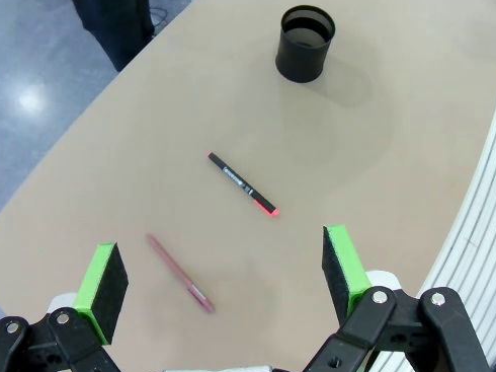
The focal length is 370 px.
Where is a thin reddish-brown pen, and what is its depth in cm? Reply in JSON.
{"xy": [176, 270], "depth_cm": 49.2}
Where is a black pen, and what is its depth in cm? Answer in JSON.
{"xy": [237, 178], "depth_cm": 53.2}
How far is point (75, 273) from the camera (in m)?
0.50
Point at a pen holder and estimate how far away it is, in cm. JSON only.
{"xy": [307, 26], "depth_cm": 55.7}
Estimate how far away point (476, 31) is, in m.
0.62
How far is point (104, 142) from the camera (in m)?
0.58
